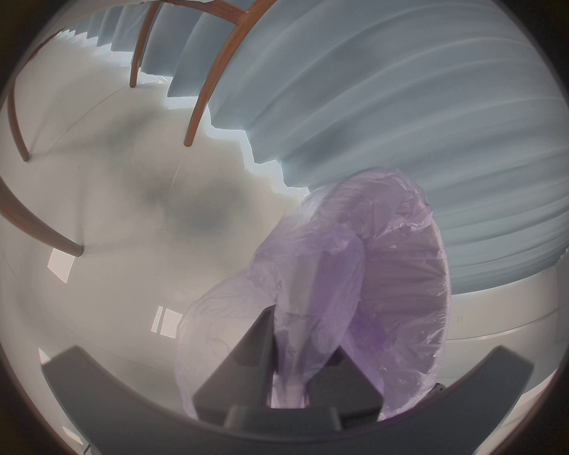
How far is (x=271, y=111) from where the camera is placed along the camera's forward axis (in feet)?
1.397

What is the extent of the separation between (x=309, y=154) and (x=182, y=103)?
0.502m

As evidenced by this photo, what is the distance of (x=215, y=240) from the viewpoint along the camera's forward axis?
42.4 centimetres

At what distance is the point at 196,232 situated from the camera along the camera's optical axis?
0.389 meters

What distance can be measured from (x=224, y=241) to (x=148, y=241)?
0.686ft

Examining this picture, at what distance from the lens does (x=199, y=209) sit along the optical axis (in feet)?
1.329

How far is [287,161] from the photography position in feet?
1.920

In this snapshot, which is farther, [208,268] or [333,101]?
[208,268]

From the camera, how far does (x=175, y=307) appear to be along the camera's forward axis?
0.308m

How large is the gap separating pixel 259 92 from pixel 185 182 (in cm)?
34.5

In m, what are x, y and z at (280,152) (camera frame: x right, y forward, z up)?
(-0.016, 0.522, 0.274)

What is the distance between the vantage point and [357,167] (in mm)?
519

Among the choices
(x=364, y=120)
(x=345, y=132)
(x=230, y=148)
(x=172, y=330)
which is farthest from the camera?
(x=230, y=148)

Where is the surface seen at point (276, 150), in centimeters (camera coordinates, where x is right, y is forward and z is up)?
(-2.7, 49.4, 26.9)

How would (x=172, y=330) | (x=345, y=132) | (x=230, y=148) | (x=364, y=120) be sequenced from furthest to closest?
(x=230, y=148), (x=345, y=132), (x=364, y=120), (x=172, y=330)

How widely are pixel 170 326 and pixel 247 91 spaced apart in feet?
2.179

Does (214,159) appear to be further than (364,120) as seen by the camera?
Yes

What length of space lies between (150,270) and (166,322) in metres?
0.133

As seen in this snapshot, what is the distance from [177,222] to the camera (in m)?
0.357

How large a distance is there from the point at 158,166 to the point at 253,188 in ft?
1.057

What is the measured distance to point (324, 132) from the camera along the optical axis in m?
0.447

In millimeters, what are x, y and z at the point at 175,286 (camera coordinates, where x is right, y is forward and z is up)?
(-276, 324, -148)
